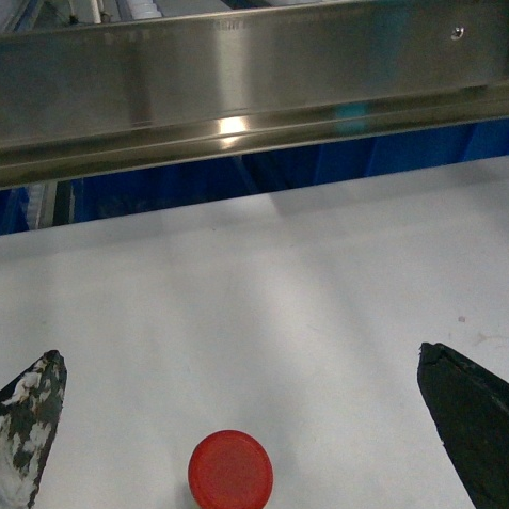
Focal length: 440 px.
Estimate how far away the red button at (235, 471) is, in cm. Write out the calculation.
Real size: about 3.6 cm
Endpoints: (189, 471), (271, 471)
Size in the image = 271 - 189 = 82 px
Distance = focal length * real size / size in the image = 440 * 3.6 / 82 = 19.3 cm
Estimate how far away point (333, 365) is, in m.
0.304
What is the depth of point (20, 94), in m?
0.263
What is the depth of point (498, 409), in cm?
7.8
